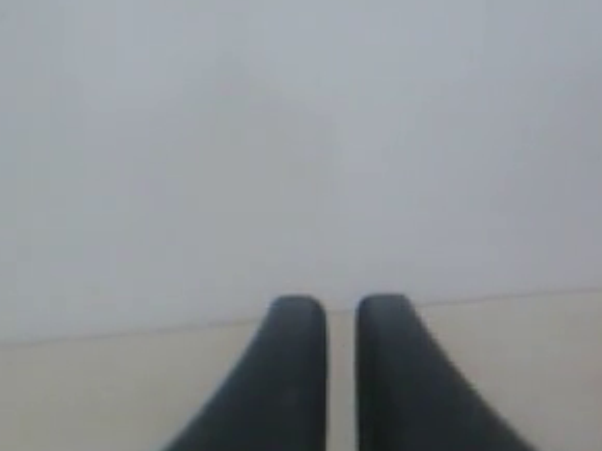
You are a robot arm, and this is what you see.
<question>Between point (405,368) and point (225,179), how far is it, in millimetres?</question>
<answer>562 millimetres</answer>
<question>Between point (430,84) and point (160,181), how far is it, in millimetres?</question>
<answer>184 millimetres</answer>
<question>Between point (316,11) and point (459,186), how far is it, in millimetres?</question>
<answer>158 millimetres</answer>
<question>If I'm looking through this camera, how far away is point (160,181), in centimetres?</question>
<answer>65.9 centimetres</answer>
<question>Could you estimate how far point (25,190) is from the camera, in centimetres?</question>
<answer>65.3 centimetres</answer>
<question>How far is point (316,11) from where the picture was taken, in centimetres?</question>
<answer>61.5 centimetres</answer>
